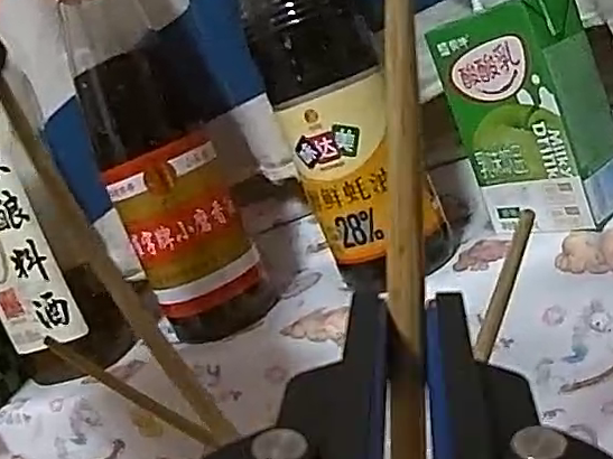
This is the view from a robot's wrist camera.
### How must the green carton at column 518, row 68 translate in the camera frame (left/right, up/down, forward/back) to arrive where the wooden chopstick at column 406, row 296 is? Report lengths in centimeters. Positive means right and up and forward. Return JSON.
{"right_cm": -5.0, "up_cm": -5.6, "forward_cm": -18.6}

### Would a finger opening of 11 centimeters be too small for the green carton at column 518, row 68? Return JSON.
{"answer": false}

